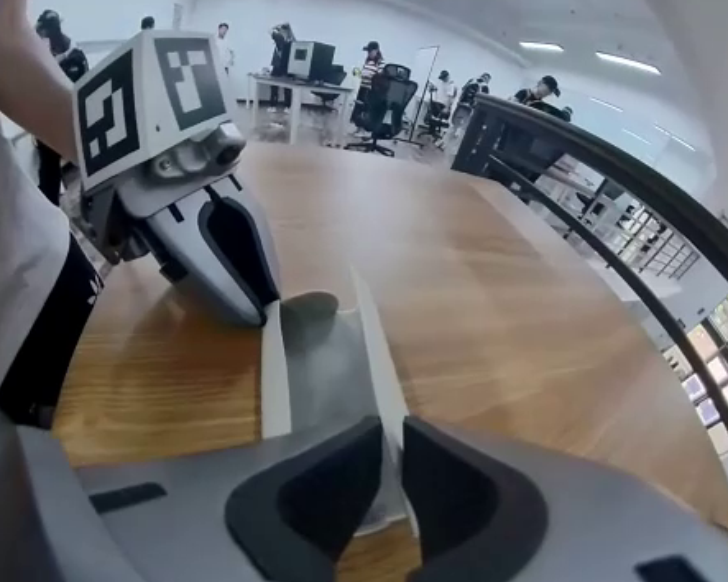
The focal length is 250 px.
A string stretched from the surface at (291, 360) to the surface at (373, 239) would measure 192 mm.
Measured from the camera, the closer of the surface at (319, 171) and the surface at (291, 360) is the surface at (291, 360).
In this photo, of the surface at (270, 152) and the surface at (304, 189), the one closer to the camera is the surface at (304, 189).
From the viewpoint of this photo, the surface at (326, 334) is 186 mm away.
